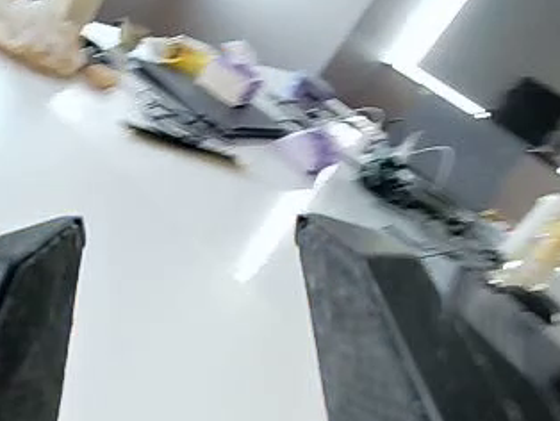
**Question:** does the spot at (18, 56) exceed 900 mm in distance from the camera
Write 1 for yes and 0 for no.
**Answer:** 0

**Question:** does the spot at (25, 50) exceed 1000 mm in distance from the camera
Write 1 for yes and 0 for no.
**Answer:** 0

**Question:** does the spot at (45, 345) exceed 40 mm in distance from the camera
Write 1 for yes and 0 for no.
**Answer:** 1

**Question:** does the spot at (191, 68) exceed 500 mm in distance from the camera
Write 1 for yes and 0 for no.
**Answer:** 1

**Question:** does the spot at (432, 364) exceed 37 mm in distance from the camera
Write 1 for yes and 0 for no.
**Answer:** 1

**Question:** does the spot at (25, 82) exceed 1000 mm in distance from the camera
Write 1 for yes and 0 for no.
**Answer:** 0

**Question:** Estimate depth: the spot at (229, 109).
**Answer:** Roughly 967 mm from the viewpoint.

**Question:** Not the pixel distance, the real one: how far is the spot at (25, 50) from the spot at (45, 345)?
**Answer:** About 661 mm, straight-line.

